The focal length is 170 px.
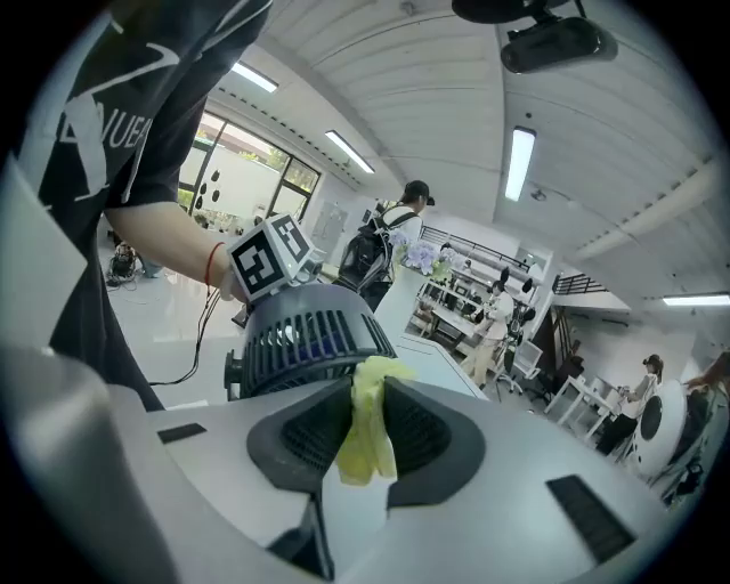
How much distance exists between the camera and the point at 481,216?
118.66 inches

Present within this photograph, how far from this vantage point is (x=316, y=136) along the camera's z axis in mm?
2691

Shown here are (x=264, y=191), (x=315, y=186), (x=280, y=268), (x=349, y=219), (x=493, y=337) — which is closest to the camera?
(x=280, y=268)

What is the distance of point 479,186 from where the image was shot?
229.1cm

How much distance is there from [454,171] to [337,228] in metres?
3.204

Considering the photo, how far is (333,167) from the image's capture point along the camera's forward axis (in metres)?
3.779

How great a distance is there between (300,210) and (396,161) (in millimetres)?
2656

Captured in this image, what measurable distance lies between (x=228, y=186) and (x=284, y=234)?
4278 mm

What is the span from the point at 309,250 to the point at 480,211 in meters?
4.047

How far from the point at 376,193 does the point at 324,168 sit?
5.074ft

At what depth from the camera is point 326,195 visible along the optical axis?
413.9cm

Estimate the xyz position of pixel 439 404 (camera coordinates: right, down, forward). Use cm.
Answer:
(3.1, 4.8, 6.4)

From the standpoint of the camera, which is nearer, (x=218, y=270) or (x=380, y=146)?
(x=218, y=270)

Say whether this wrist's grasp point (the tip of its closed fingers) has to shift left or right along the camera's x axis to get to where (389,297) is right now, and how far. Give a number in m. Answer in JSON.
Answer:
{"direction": "right", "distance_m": 0.060}

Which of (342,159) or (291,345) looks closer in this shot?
(291,345)

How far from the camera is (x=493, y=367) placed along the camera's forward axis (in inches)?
105.43

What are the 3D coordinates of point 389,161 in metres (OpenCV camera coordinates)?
(0.402, -2.535, 2.814)

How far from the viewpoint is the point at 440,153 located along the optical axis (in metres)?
2.040

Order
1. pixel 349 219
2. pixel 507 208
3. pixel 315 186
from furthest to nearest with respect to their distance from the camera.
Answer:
pixel 349 219
pixel 315 186
pixel 507 208

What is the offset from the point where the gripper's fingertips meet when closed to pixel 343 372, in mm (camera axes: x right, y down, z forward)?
(-11, 4, 10)

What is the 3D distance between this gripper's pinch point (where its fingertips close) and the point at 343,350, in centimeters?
1.8

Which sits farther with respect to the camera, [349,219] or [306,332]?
[349,219]

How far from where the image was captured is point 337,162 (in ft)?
12.031

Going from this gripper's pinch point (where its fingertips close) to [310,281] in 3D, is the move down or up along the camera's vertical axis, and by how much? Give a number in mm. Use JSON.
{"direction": "up", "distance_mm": 69}

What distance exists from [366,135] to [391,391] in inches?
129.34

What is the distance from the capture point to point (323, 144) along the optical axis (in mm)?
2949

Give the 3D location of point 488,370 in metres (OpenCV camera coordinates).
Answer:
(2.368, 1.514, 2.822)
